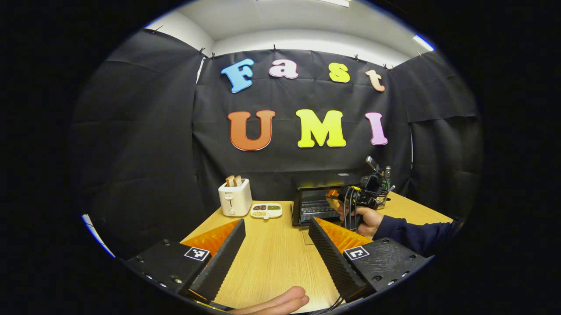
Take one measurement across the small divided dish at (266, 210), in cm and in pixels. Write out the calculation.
Actual size ≈ 14.9 cm
Edges: (249, 212), (282, 211)
Size in pixels = √((282 - 249)² + (212 - 211)²) = 33 px
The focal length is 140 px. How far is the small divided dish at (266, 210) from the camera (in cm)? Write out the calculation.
Distance = focal length × actual size / size in pixels = 140 × 14.9 / 33 = 63.2 cm
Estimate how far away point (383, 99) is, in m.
0.78
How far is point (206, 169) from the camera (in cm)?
83.3
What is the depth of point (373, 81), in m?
0.79
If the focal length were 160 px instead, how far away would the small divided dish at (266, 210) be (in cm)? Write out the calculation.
Distance = focal length × actual size / size in pixels = 160 × 14.9 / 33 = 72.2 cm
